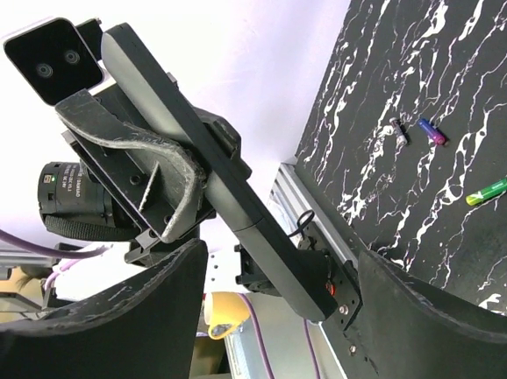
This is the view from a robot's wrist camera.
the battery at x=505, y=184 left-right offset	Right by 0.20 meters
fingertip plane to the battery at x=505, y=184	0.14 meters
